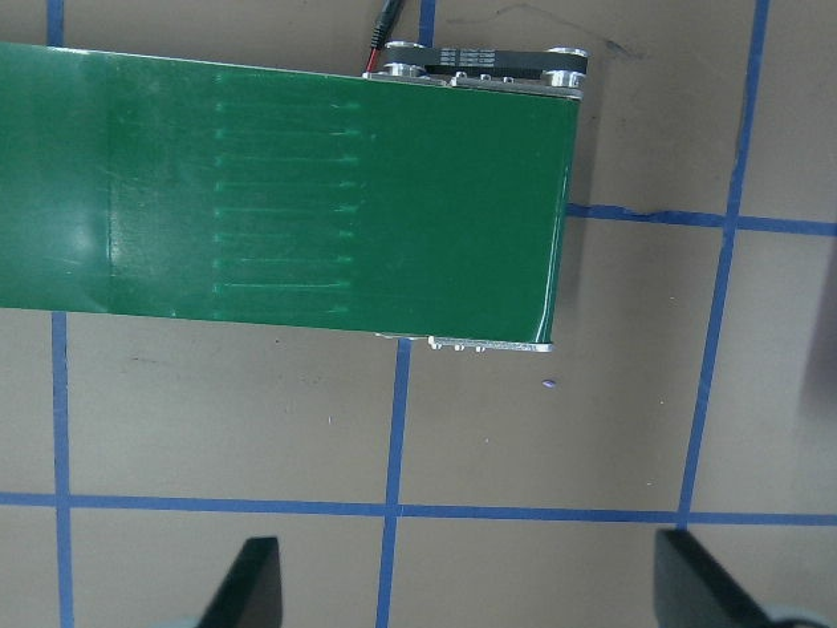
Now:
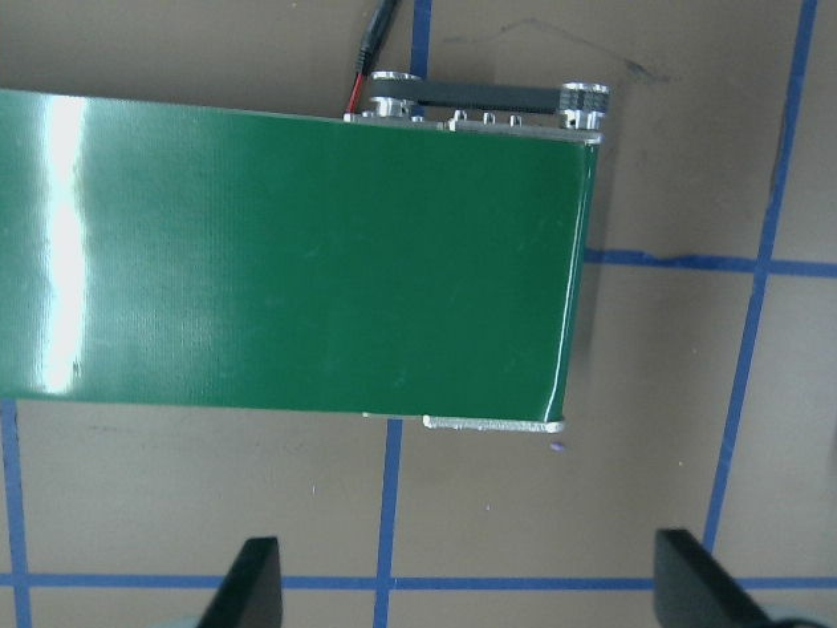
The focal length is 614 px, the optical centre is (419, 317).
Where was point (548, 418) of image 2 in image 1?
[539, 340]
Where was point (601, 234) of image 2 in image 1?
[586, 191]
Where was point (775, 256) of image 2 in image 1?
[742, 213]
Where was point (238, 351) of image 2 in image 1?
[269, 274]
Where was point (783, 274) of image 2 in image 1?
[749, 229]
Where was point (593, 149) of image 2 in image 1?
[574, 103]
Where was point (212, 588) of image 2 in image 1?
[236, 513]
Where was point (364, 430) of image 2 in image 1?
[375, 367]
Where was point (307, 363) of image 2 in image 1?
[328, 286]
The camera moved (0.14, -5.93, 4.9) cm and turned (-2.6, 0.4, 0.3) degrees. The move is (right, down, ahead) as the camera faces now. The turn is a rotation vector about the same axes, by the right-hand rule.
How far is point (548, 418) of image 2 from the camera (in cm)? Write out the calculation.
Same point in image 1: (539, 340)
Lens distortion: small
Corrected for the turn = (539, 340) rotated by (2.6, -0.4, -0.3) degrees = (535, 311)
Shift in y = 311 - 418 = -107 px
Pixels from centre = 311 - 317 = -6 px
Depth = (focal length · move down - pixels from centre · move ahead) / shift = (614 · (-5.93) - (-6) · 4.9) / (-107) = (-3641.02 - (-29.4)) / (-107) = -3611.62 / (-107) = 33.8 cm
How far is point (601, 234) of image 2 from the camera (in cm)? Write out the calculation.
Same point in image 1: (586, 191)
Lens distortion: small
Corrected for the turn = (586, 191) rotated by (2.6, -0.4, -0.3) degrees = (582, 161)
Shift in y = 161 - 234 = -73 px
Pixels from centre = 161 - 317 = -156 px
Depth = (focal length · move down - pixels from centre · move ahead) / shift = (614 · (-5.93) - (-156) · 4.9) / (-73) = (-3641.02 - (-764.4)) / (-73) = -2876.62 / (-73) = 39.4 cm
